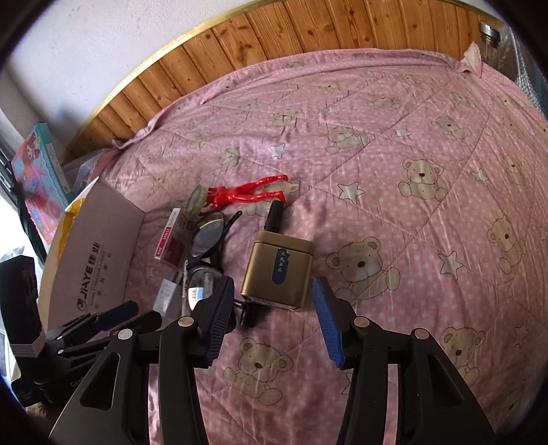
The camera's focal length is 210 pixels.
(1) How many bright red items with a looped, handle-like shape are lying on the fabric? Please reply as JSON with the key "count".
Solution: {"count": 1}
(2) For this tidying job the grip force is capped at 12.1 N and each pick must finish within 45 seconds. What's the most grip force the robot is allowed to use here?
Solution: 12.1 N
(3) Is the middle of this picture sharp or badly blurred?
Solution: Fairly sharp
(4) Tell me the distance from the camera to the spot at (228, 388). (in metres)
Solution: 0.156
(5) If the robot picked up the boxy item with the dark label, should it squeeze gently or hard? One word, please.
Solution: Gently
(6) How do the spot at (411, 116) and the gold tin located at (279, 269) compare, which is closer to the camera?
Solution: gold tin located at (279, 269)
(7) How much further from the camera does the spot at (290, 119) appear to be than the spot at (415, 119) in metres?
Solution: 0.094
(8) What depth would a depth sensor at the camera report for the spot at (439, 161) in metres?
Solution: 0.187
